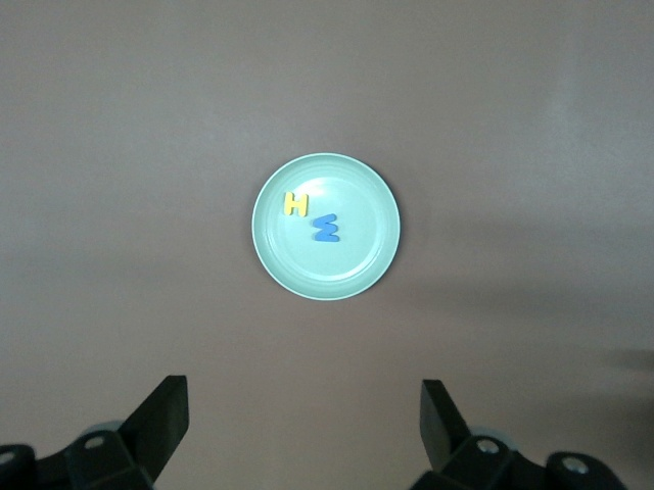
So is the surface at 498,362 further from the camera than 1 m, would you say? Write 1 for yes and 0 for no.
0
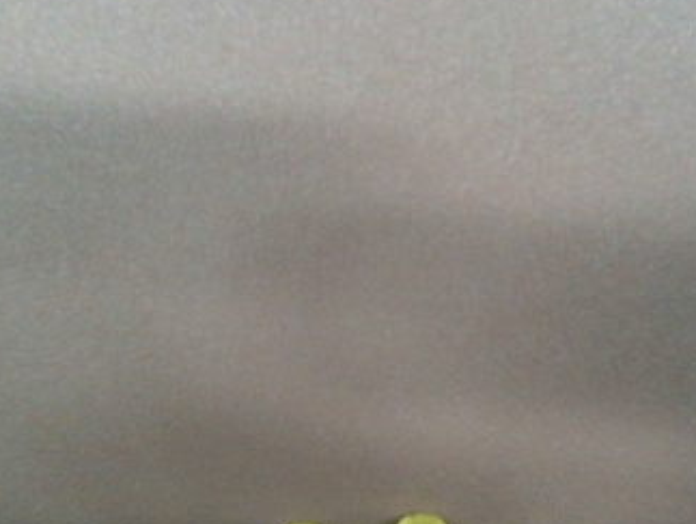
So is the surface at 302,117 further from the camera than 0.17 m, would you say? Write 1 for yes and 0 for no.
0
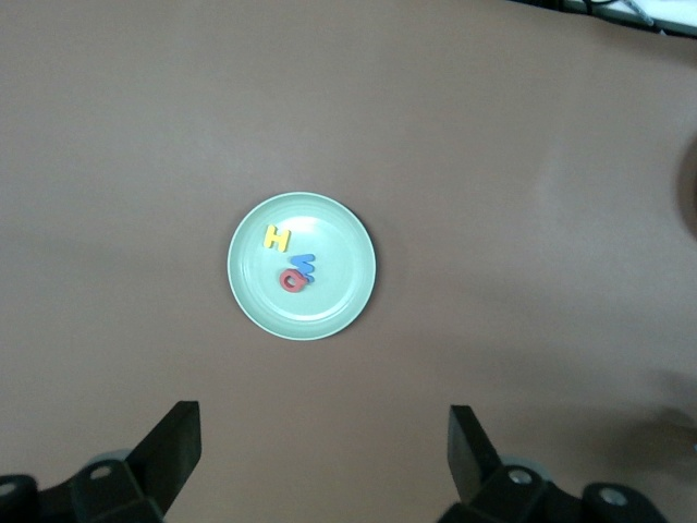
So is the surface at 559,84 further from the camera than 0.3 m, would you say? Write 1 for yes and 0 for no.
1
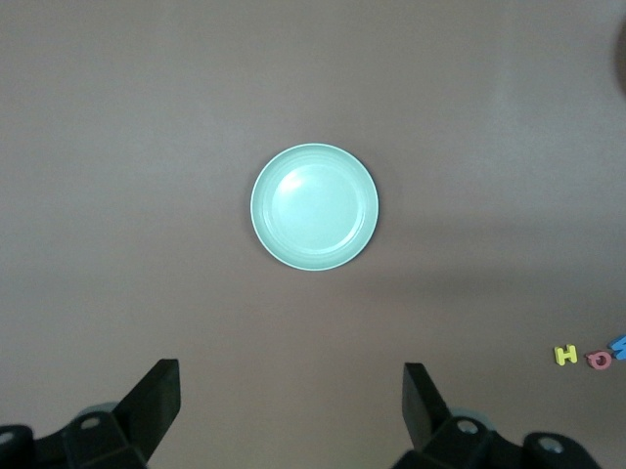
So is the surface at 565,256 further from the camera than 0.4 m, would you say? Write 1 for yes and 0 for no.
1
